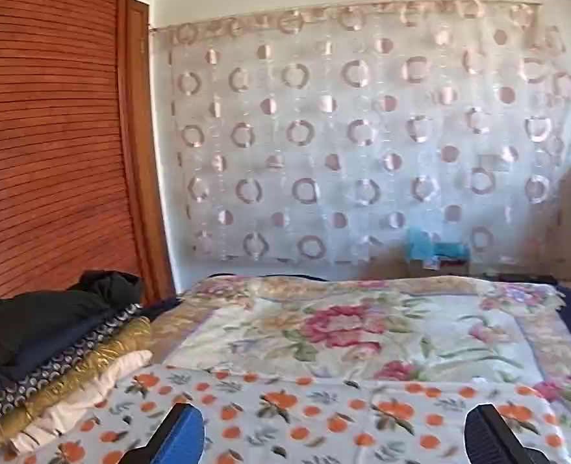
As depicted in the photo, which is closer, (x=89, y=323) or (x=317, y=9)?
(x=89, y=323)

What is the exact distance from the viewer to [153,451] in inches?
3.26

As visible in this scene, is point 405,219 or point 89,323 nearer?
point 89,323

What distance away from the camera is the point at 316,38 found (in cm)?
159.0

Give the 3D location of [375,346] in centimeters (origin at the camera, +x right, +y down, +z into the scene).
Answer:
(17.5, 22.2, 75.3)

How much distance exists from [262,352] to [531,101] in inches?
57.11

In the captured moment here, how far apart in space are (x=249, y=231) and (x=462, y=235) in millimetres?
926

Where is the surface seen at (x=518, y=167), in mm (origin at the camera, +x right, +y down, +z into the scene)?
(930, -299, 1446)

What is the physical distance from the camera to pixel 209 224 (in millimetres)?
1892

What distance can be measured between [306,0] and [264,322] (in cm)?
142.5

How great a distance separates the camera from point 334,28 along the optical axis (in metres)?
1.562

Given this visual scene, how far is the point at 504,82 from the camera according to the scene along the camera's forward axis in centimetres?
140.8

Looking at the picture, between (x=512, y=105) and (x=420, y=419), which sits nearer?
(x=420, y=419)

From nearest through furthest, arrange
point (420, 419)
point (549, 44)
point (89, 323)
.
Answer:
point (420, 419) < point (89, 323) < point (549, 44)

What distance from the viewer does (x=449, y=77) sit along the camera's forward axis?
1.471 meters

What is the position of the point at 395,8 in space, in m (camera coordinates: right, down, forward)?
(0.424, -0.965, 1.481)

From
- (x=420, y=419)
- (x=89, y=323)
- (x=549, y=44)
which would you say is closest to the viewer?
(x=420, y=419)

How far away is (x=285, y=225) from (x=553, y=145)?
1214mm

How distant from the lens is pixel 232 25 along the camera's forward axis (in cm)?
167.8

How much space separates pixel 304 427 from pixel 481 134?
1526mm

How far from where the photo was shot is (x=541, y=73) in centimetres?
135.1

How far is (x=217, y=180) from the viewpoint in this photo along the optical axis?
72.24 inches

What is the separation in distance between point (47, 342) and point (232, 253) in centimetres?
156.9
